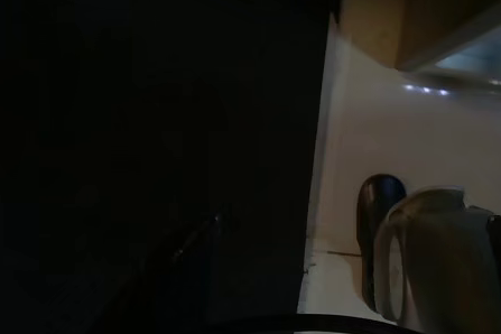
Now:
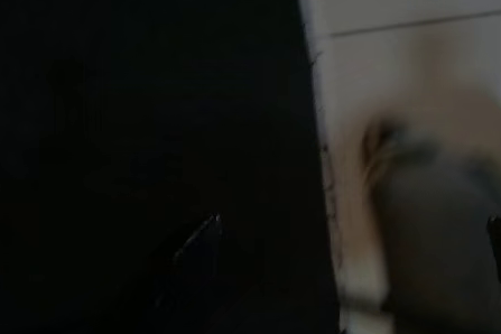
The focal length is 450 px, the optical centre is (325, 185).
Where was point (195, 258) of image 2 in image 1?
on the gripper
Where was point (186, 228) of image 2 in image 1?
on the gripper
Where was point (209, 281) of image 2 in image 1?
on the gripper
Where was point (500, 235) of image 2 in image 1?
on the gripper
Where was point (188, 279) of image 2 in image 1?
on the gripper
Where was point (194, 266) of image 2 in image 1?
on the gripper
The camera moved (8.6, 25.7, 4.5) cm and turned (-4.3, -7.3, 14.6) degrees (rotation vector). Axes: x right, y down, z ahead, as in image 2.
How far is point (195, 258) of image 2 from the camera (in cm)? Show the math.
Match in image 1: it moves with the camera, so can't triangulate
Depth ≈ 9.0 cm
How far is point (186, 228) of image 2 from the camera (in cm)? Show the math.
Match in image 1: it moves with the camera, so can't triangulate
Depth ≈ 9.6 cm
